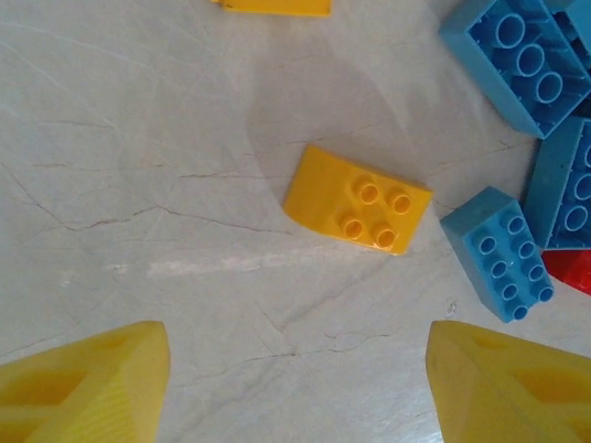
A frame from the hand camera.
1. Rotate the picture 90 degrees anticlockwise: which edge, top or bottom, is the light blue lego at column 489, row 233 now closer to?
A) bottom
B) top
B
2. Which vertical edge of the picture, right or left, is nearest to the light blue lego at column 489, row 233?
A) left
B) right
B
